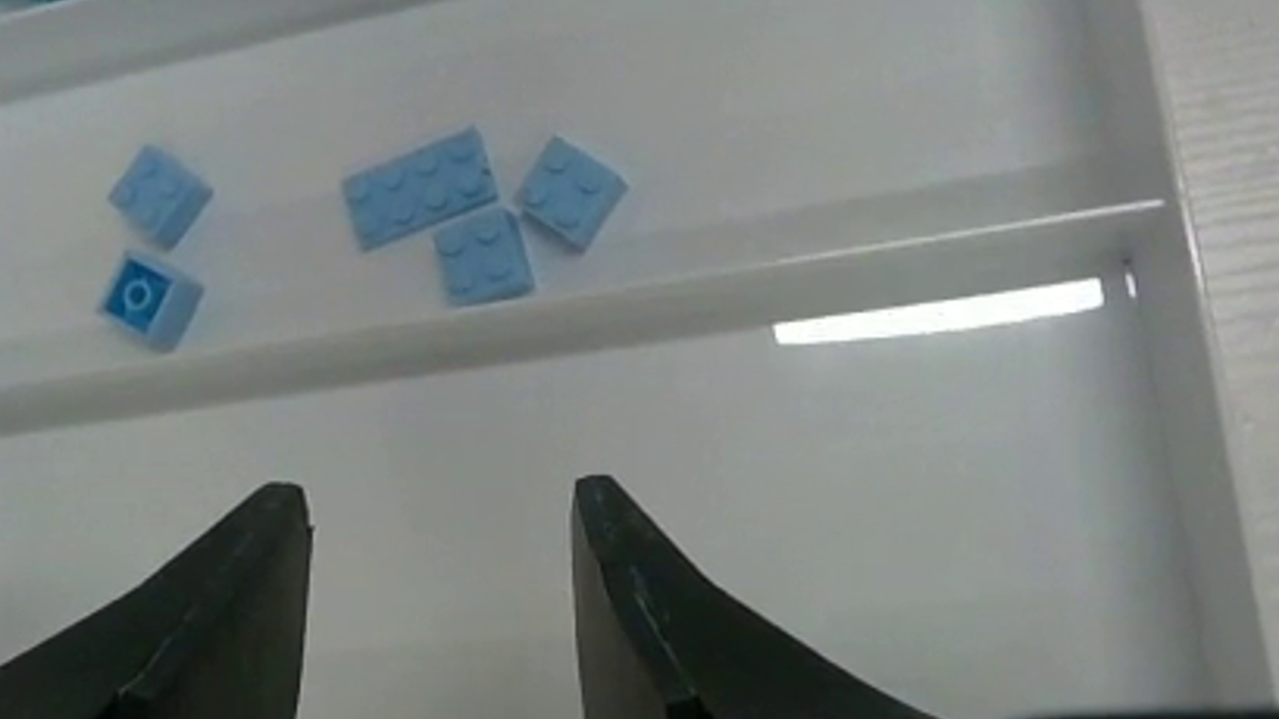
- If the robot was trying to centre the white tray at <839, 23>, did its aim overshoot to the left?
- yes
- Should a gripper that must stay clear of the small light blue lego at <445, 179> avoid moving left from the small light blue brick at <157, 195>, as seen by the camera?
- no
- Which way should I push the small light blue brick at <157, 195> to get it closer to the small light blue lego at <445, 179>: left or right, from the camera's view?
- right
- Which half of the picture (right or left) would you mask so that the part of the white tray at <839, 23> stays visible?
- left
